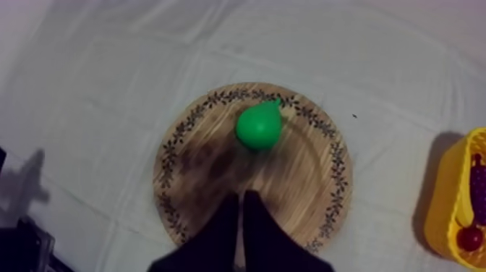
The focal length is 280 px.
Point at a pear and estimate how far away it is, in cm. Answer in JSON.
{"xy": [259, 126], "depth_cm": 38.3}
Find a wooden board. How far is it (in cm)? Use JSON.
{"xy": [319, 189], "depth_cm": 41.5}
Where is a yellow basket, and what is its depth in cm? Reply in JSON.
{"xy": [441, 195], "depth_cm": 36.0}
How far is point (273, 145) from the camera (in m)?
0.40
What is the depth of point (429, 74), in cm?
46.5
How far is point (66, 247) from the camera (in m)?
0.40
